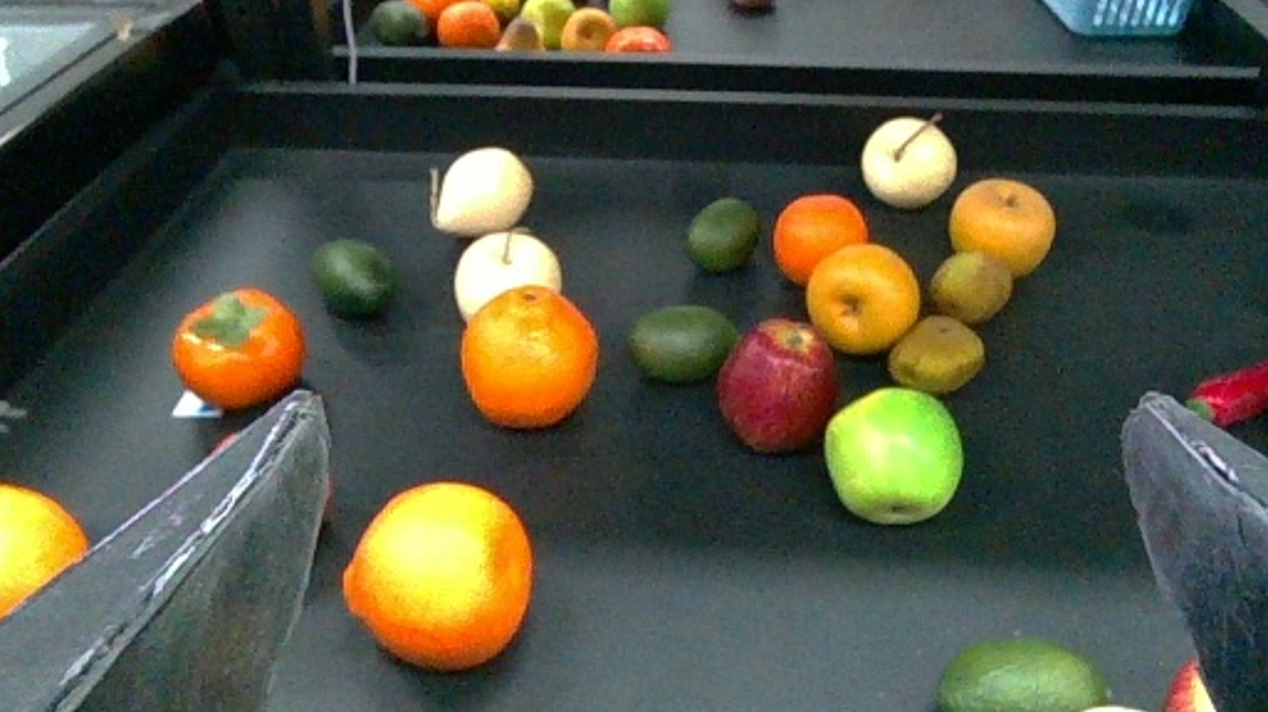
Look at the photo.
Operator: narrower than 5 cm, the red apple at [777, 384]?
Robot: No.
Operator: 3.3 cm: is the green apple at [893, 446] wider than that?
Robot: Yes.
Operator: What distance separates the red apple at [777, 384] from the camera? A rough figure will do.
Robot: That's 65 cm.
